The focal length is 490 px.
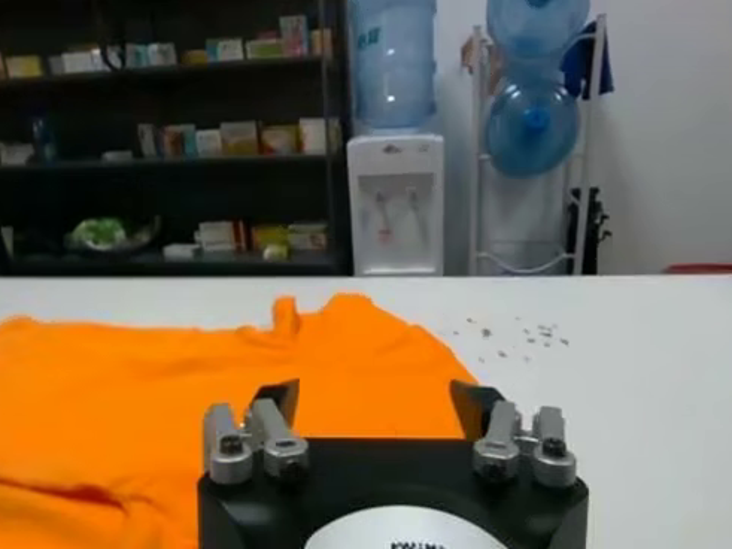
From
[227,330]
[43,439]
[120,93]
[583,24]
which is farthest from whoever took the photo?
[120,93]

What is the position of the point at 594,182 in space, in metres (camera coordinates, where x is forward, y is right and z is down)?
(1.802, 0.832, -0.334)

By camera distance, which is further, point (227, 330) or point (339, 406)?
point (227, 330)

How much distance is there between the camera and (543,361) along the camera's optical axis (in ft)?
1.37

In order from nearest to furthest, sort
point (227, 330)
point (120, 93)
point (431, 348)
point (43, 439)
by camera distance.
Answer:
point (43, 439), point (431, 348), point (227, 330), point (120, 93)

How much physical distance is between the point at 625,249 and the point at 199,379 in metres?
1.84

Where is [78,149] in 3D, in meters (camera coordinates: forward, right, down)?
(2.044, -1.232, -0.532)

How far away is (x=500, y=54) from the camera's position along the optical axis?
1447 millimetres

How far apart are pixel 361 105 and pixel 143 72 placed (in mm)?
760

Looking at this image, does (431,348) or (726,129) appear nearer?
(431,348)

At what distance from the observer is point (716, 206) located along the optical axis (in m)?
1.77

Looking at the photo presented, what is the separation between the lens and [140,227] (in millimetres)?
2040

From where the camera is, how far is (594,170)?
5.867 feet

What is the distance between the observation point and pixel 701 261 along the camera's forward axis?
1.84 meters

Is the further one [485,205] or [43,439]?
[485,205]

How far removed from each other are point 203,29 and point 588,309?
1811 mm

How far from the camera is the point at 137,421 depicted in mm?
364

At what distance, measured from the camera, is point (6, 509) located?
28.4 centimetres

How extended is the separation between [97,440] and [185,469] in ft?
0.27

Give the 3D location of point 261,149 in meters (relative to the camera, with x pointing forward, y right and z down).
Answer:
(1.843, -0.397, -0.471)

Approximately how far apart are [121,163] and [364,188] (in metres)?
0.94

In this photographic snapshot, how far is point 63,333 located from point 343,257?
133.5cm

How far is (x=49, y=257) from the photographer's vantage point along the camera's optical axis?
6.378 ft
